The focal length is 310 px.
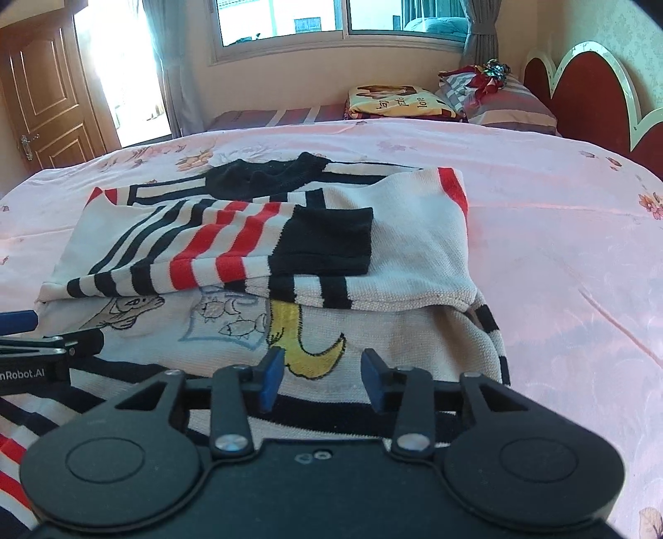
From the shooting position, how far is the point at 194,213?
0.954ft

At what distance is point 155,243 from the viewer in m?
0.25

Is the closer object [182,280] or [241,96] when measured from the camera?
[182,280]

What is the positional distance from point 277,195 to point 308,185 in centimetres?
4.3

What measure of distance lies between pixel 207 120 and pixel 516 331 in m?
2.19

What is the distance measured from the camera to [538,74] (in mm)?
1168

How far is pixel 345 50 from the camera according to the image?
57.73 inches

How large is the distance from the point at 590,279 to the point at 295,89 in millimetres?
1928

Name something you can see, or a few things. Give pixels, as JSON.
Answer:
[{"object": "red headboard", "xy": [589, 95]}]

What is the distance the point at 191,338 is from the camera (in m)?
0.20

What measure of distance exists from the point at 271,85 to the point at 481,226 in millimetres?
1881

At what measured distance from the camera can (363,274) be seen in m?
0.22

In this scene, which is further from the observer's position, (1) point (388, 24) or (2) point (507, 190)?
(1) point (388, 24)

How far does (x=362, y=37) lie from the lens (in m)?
1.42

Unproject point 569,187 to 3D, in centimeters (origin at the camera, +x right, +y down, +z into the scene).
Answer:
(34.5, -13.4, 31.8)

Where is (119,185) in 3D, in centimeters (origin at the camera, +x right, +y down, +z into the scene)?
(-36.0, -17.1, 43.8)

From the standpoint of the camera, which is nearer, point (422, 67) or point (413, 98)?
point (413, 98)

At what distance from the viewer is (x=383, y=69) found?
1.52 metres
